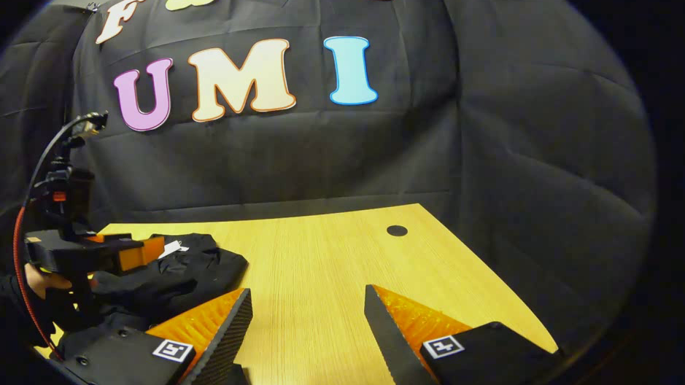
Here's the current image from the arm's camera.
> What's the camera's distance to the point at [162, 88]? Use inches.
23.6 in.
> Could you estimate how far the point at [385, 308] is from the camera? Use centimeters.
11.3 cm.
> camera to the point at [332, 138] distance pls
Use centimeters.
80.3 cm.
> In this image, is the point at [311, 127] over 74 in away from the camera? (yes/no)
No.
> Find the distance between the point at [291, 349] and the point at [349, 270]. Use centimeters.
21.8 cm.
